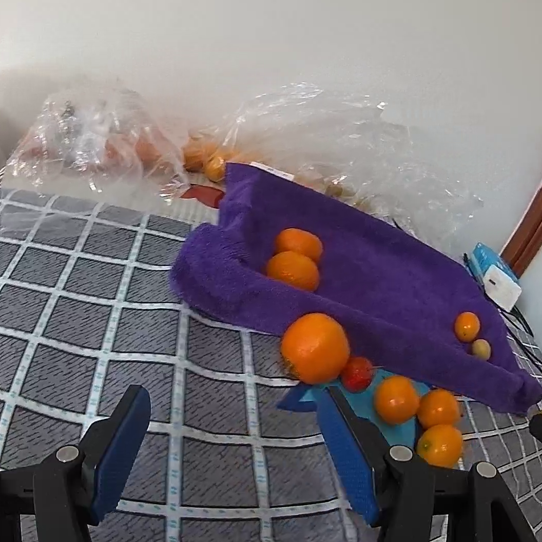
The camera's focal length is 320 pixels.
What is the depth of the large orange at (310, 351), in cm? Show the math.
Actual span ≈ 3.9 cm
Opposite edges: (285, 364), (345, 334)
Span in pixels = √((345 - 285)² + (364 - 334)²) = 67 px
Distance from the camera = focal length × actual span / span in pixels = 320 × 3.9 / 67 = 18.6 cm
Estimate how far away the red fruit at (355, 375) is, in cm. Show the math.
Actual span ≈ 2.3 cm
Opposite edges: (348, 390), (366, 358)
Span in pixels = √((366 - 348)² + (390 - 358)²) = 37 px
Distance from the camera = focal length × actual span / span in pixels = 320 × 2.3 / 37 = 19.9 cm
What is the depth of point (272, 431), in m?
0.159
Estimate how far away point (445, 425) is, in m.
0.166
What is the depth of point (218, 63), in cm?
34.4
